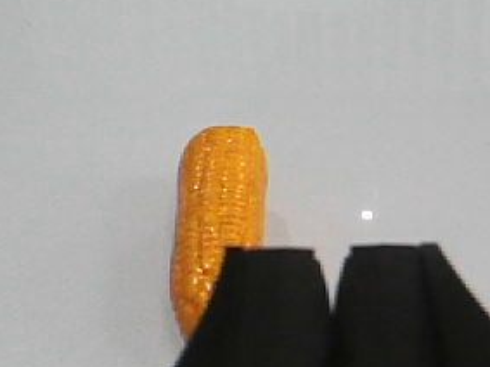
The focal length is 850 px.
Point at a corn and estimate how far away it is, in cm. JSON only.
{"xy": [217, 217], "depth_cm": 36.4}
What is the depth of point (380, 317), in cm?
10.1
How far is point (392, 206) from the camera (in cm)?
44.3
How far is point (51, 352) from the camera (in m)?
0.351
